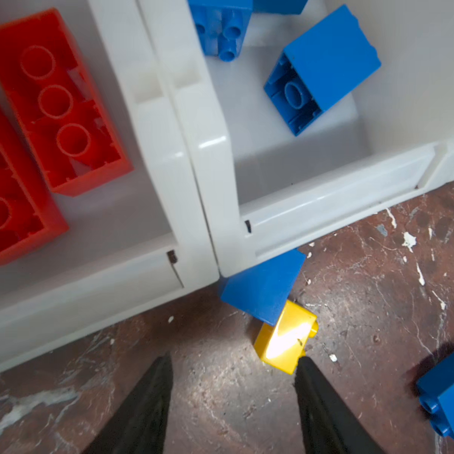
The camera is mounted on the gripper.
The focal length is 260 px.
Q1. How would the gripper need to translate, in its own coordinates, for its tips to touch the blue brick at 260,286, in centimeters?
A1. Right by 1.5 centimeters, up by 0.5 centimeters, forward by 4.1 centimeters

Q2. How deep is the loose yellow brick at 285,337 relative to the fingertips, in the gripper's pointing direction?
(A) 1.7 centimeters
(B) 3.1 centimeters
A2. B

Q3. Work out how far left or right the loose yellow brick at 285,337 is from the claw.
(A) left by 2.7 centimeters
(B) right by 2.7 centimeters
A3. B

